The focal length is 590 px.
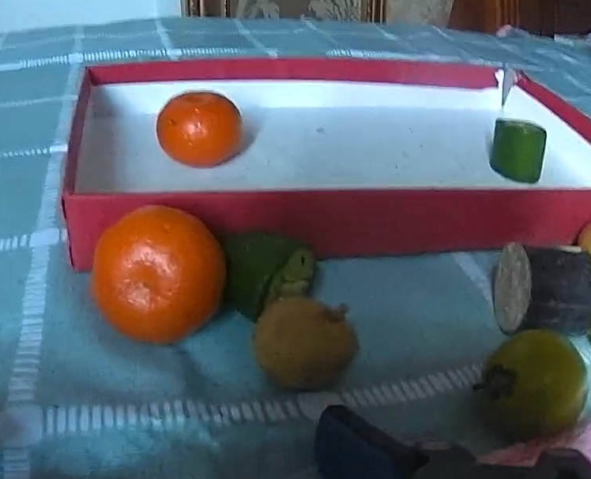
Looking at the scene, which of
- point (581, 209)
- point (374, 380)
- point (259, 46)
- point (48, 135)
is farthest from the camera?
point (259, 46)

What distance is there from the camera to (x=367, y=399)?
178 millimetres

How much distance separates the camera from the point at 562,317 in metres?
0.199

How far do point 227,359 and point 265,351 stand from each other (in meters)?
0.021

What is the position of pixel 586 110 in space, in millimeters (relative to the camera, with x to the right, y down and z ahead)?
(285, -121, 506)

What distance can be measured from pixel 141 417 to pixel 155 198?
80mm

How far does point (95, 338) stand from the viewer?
18.5 cm

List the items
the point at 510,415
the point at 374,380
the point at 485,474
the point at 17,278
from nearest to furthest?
the point at 485,474, the point at 510,415, the point at 374,380, the point at 17,278

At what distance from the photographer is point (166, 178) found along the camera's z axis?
28.5 cm

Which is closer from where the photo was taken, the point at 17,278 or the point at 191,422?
the point at 191,422

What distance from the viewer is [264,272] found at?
18.9cm

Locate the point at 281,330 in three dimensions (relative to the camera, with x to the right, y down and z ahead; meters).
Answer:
(-0.004, 0.026, 0.171)

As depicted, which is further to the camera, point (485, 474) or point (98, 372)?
point (98, 372)

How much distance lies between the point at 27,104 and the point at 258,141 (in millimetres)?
181

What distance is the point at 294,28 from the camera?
0.639 m

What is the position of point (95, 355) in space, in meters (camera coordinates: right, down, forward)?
(-0.063, 0.037, 0.178)

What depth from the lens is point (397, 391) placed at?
183mm

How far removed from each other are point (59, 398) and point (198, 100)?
0.580 feet

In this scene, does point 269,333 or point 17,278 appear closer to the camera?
point 269,333

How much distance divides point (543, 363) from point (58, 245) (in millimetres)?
189

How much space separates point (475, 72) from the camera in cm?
42.3

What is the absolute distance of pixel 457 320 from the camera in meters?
0.219
